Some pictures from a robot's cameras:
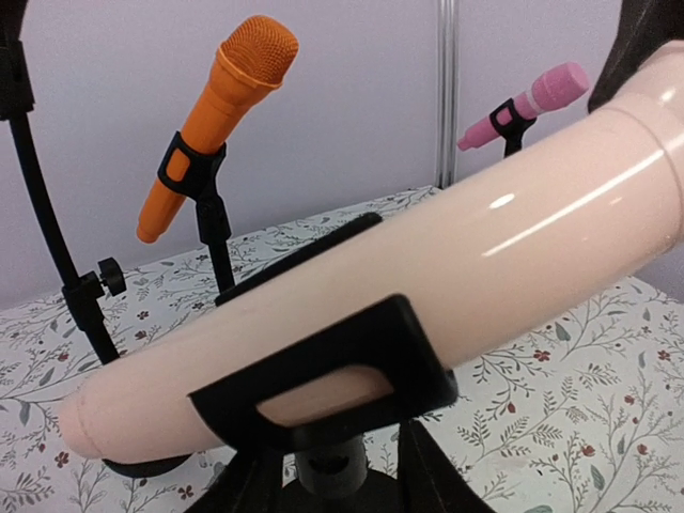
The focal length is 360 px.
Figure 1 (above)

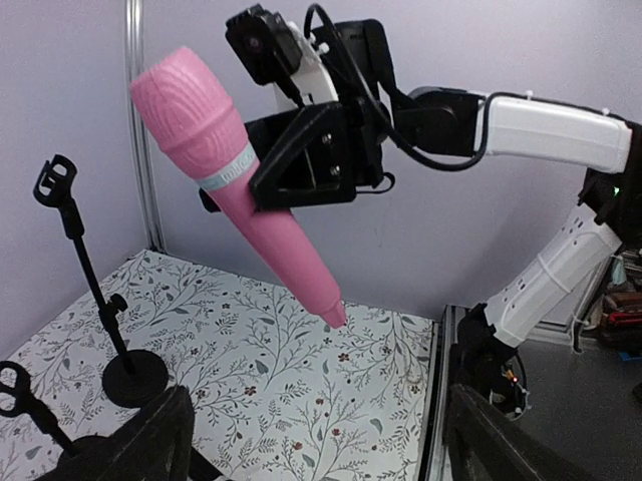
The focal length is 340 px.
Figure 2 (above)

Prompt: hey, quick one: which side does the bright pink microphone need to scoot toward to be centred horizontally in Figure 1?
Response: left

